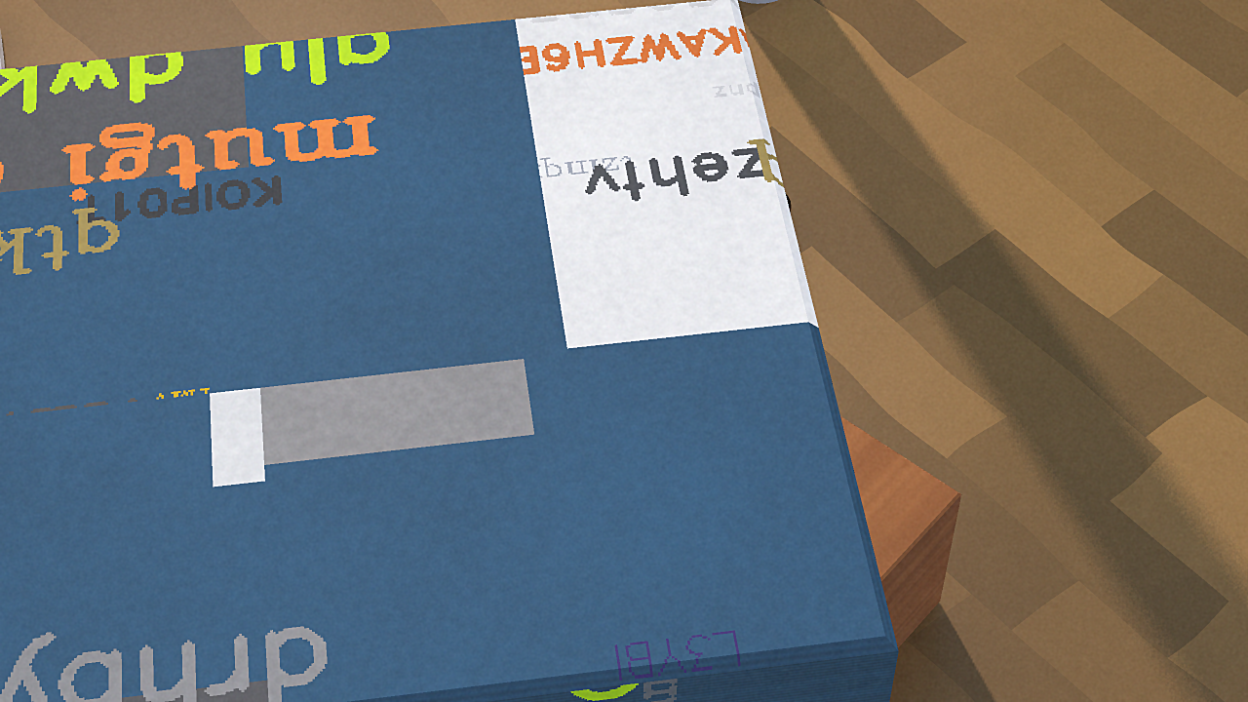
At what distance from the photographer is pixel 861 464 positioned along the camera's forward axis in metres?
0.316

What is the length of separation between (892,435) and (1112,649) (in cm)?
4.8

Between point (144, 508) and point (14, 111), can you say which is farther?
point (14, 111)

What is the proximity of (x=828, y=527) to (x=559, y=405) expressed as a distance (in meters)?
0.021

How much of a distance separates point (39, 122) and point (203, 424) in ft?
0.110

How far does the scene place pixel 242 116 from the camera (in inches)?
7.07

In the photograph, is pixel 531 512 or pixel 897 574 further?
pixel 897 574

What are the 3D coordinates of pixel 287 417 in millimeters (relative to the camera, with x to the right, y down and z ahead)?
(-24, 5, 161)

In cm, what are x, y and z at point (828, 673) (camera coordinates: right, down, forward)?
(1.4, 2.1, 15.2)

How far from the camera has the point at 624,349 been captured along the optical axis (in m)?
0.165

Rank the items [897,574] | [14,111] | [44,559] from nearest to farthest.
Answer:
[44,559], [14,111], [897,574]

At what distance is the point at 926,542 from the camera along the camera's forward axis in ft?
1.024

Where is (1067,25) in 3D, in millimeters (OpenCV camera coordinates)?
(79, -58, 410)

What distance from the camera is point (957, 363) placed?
363 mm

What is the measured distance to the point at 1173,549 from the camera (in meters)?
0.341

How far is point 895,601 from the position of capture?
315 millimetres

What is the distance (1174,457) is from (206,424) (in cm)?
22.2

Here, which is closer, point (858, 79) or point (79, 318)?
point (79, 318)

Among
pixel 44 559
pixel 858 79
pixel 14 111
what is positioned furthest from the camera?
pixel 858 79

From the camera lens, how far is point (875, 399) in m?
0.358

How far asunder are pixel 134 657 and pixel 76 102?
0.052m

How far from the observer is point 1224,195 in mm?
385

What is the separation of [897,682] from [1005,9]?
142mm
